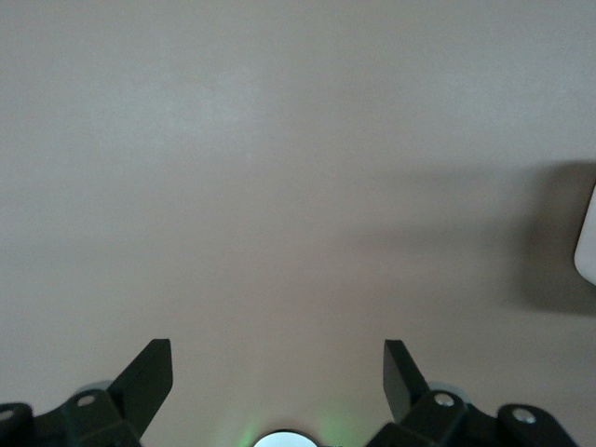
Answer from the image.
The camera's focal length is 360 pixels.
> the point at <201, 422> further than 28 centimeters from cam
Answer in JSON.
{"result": true}
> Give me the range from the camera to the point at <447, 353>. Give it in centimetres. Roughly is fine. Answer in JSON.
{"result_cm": 63}
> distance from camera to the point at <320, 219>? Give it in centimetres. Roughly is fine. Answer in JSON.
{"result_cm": 59}
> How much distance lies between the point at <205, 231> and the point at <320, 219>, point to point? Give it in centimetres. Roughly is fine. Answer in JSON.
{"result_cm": 19}
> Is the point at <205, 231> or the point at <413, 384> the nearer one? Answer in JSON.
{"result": "point at <413, 384>"}
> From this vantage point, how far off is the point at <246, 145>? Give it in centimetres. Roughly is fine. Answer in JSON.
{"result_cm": 57}
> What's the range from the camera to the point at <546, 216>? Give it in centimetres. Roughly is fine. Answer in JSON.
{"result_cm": 57}
